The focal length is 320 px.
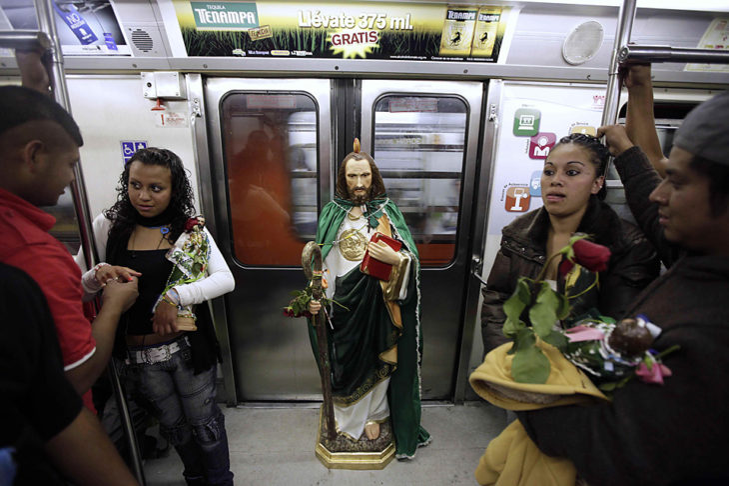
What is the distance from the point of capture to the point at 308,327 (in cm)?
251

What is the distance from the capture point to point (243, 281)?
261cm

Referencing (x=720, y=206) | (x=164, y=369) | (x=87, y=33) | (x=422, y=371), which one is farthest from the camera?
(x=422, y=371)

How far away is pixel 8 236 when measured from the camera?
80cm

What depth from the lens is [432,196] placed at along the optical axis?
2582 mm

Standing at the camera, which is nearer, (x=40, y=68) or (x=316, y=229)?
(x=40, y=68)

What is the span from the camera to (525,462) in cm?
99

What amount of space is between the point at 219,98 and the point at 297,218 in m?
1.02

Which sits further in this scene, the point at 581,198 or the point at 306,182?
the point at 306,182

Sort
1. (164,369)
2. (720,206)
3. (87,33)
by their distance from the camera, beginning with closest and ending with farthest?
(720,206) < (164,369) < (87,33)

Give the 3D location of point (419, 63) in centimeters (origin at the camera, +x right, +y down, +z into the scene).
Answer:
(37, -120, 212)

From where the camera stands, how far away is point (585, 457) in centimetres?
77

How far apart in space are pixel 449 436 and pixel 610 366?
2186 mm

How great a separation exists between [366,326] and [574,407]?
1362 millimetres

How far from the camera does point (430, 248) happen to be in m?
2.66

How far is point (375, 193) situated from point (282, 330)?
148 cm

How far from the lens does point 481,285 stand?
104 inches

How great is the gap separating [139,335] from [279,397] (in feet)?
5.32

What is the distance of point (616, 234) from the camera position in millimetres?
1232

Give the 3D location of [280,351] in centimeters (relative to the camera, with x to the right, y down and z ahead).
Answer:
(-73, 94, 275)

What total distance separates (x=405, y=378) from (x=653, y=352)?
1638mm

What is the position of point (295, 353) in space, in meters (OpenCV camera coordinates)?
(-0.60, 0.96, 2.76)
